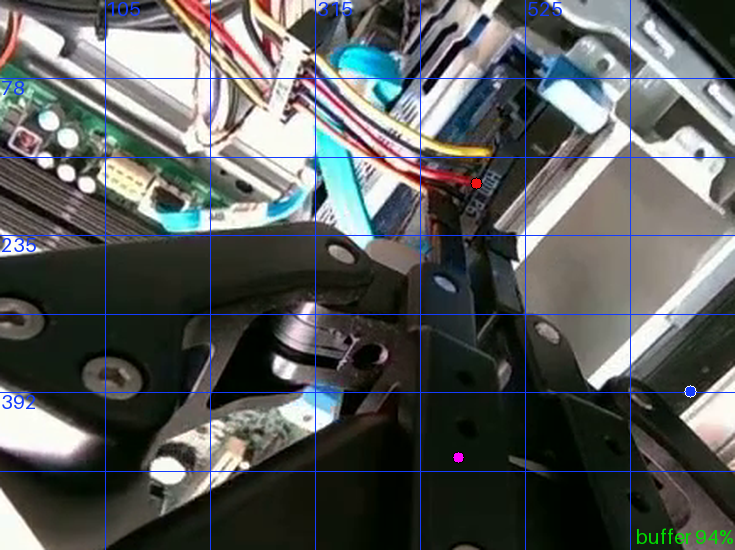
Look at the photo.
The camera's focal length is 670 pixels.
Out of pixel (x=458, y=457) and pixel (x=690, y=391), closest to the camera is pixel (x=458, y=457).
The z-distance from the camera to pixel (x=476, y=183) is 16 cm.
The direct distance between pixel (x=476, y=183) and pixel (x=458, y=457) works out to 9 cm.
